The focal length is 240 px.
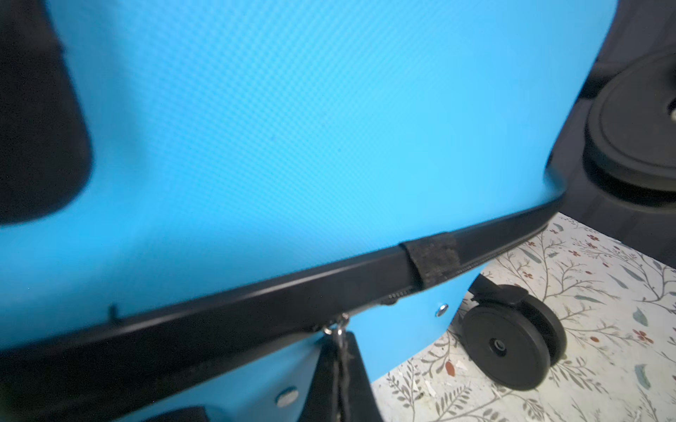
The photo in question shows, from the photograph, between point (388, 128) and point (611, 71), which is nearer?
point (388, 128)

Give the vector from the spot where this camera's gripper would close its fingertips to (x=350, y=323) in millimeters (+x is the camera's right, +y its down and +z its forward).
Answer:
(6, -5, 10)

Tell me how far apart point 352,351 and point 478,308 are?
0.487 ft

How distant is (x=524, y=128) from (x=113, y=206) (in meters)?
0.131

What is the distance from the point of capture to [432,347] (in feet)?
0.667

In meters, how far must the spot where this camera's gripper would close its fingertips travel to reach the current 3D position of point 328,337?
0.012

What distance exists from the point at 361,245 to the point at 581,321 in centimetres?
31.7

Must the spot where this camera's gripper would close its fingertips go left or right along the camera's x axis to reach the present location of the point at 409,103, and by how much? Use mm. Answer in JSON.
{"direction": "right", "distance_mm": 20}

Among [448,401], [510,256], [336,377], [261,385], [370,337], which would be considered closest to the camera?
[336,377]

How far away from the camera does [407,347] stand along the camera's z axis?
0.535 feet

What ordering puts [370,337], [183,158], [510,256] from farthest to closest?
1. [510,256]
2. [370,337]
3. [183,158]

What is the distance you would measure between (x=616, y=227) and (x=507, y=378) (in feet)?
1.648

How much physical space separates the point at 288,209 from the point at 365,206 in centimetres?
2.4

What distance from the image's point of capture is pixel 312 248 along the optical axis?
0.231 ft

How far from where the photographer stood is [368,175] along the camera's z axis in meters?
0.068

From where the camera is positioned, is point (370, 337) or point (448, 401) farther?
point (448, 401)

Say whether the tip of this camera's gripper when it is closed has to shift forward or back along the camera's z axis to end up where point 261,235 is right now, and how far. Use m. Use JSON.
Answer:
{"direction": "back", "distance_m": 0.033}

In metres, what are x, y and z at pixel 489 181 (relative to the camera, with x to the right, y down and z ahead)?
(0.062, -0.012, 0.097)

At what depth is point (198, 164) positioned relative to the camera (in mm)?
49

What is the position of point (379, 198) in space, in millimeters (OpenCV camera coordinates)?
(13, -4, 74)

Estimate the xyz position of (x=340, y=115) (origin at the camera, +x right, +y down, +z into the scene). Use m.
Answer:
(0.000, -0.022, 0.057)

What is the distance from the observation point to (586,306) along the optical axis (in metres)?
0.268

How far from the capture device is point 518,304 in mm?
174

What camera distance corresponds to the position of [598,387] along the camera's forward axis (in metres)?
0.194

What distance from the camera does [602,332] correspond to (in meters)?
0.240

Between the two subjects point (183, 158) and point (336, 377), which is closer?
point (183, 158)

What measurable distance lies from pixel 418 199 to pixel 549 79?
67 millimetres
